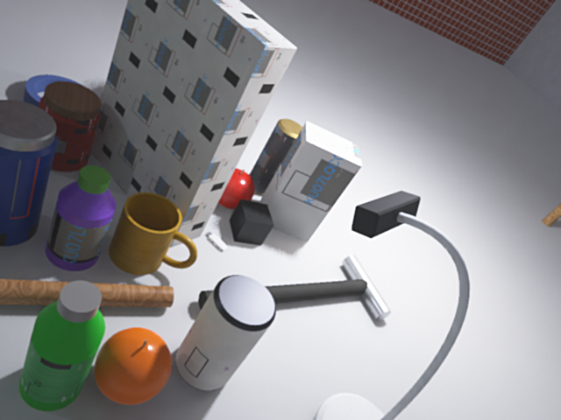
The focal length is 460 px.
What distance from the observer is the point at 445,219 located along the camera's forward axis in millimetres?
1083

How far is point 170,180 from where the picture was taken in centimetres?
58.7

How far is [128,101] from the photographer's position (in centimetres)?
60.1

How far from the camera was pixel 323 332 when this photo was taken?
2.078 ft

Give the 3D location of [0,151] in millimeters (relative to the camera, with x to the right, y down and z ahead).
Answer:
(-258, -54, 425)

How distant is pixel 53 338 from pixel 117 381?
82 mm

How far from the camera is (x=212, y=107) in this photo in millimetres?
513

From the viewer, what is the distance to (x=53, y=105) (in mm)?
564

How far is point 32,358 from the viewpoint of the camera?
14.56 inches

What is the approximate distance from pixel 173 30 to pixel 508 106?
244.4 cm

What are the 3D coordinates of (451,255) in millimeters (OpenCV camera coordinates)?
(151, 41, 405)

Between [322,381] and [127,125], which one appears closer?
[322,381]

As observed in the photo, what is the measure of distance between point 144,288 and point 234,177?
244 millimetres

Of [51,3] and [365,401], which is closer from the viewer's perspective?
[365,401]

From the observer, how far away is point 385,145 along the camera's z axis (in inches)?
49.17

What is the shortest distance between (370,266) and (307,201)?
18.0cm

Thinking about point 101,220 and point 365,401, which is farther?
point 365,401
